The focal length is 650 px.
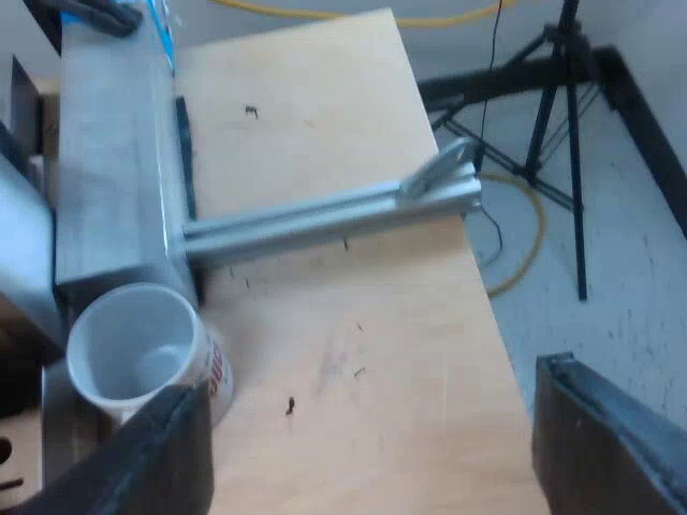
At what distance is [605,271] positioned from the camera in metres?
1.346

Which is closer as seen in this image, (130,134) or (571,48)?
(130,134)

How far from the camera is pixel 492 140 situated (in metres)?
1.537

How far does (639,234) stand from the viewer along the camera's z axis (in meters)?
1.386

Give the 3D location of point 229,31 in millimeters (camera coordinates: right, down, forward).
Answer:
(-226, -435, 1203)

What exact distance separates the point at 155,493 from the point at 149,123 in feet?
1.536

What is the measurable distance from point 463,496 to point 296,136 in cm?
33.9

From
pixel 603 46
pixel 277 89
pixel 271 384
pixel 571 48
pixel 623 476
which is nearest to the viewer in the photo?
pixel 623 476

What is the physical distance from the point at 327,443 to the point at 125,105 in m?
0.308

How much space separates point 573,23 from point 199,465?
1.133 m

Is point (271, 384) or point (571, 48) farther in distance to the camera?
point (571, 48)

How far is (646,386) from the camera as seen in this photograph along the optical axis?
121.8 centimetres

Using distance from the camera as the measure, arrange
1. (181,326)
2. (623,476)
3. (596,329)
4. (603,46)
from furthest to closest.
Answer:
(603,46) > (596,329) > (181,326) > (623,476)

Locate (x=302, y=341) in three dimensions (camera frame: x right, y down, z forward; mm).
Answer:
(-39, 55, 497)

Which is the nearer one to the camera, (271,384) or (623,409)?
(623,409)

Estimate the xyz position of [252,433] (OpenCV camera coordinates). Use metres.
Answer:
(-0.071, 0.116, 0.465)

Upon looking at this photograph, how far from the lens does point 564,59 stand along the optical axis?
1184 mm

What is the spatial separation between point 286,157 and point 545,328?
0.859 m

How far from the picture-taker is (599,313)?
1.299m

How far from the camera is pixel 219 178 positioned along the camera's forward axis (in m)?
0.581

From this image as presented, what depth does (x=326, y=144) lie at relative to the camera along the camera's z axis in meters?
0.590

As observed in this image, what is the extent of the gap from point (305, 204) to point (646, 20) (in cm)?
115.1

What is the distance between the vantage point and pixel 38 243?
17.39 inches
